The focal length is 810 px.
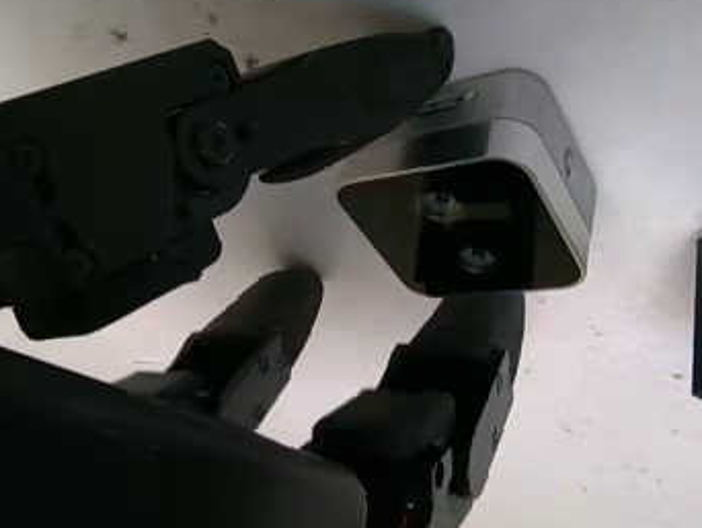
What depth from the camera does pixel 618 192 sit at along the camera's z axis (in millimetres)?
169

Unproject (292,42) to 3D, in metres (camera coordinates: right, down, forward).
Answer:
(-0.012, -0.045, 0.164)

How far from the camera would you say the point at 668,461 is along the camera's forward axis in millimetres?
262

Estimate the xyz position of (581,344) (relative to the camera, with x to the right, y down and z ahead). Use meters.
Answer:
(0.062, 0.022, 0.221)

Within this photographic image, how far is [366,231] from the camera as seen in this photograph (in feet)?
0.56

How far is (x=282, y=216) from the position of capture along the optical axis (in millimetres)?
211

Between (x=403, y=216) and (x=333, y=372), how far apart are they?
0.12m

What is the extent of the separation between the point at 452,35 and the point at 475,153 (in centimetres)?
2.4

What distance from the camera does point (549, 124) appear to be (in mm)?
150

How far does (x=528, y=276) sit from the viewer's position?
0.17 metres

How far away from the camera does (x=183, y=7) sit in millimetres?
165

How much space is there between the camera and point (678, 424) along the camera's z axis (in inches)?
9.48

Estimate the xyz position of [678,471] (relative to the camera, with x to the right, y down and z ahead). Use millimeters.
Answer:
(106, 67, 265)

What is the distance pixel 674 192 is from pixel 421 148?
0.05m

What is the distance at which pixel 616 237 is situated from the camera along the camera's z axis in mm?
180

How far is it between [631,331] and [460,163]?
0.295 ft

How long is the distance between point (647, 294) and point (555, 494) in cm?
14.2
